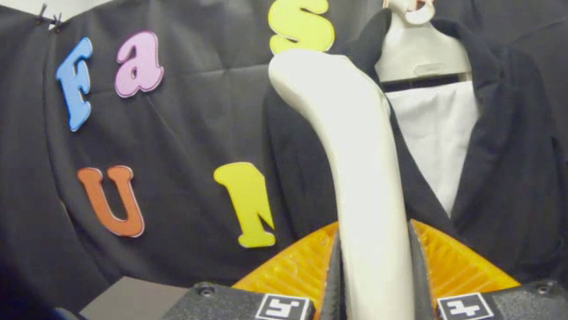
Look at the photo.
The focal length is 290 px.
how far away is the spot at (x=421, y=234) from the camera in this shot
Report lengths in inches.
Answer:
4.6 in, roughly.
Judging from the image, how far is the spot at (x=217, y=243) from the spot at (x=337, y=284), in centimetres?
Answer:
Looks like 84.9 cm.
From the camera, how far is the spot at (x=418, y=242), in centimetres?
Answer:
Roughly 10.8 cm.
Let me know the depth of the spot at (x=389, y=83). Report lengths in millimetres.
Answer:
I'd say 308 mm.
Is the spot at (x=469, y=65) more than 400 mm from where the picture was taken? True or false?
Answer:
false
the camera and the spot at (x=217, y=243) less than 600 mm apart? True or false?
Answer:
false
